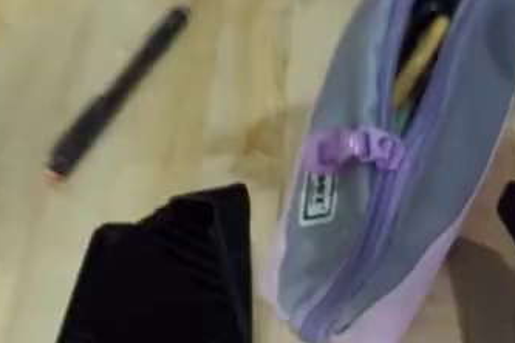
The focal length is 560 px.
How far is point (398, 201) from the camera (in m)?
0.20
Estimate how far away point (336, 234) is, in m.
0.21
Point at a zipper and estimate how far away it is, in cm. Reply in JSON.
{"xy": [319, 329], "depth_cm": 23.8}
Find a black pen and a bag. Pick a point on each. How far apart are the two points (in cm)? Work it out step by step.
Black pen: pixel (78, 138), depth ≈ 32.3 cm
Bag: pixel (387, 181), depth ≈ 20.1 cm
Difference in the image plane ≈ 14.9 cm
Depth difference = 32.3 - 20.1 = 12.2 cm
Total distance = √(difference in the image plane² + depth difference²) = √(14.9² + 12.2²) = 19.3 cm
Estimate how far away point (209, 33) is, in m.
0.35
